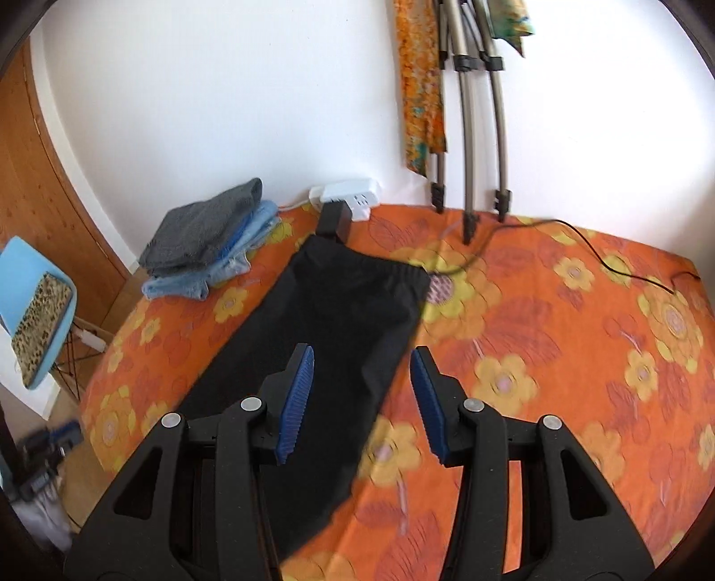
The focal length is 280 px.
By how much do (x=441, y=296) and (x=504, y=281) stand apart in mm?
87

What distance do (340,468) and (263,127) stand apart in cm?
53.5

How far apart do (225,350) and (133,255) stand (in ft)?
5.295

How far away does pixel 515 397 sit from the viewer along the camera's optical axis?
217 millimetres

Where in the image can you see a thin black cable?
(632, 276)

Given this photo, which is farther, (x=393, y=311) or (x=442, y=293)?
(x=442, y=293)

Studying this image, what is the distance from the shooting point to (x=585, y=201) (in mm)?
315

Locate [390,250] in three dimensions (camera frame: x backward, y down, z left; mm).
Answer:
(-395, -47, -45)

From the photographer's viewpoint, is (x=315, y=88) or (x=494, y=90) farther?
(x=315, y=88)

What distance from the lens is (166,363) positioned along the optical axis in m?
0.333

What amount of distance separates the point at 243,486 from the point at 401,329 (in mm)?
243

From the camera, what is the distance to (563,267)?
30.7 centimetres

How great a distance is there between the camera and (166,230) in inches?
17.89

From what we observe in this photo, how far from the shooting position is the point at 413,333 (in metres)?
0.281

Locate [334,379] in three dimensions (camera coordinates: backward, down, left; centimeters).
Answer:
(-26.3, 9.6, 2.5)

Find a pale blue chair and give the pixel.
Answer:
(27, 285)

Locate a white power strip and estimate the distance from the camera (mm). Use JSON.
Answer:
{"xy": [350, 197], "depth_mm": 411}

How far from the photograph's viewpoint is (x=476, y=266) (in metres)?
0.342

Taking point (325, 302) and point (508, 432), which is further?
point (325, 302)

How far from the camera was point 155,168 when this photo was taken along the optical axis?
2.048 ft

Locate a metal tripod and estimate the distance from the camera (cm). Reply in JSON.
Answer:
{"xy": [466, 112], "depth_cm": 25.1}
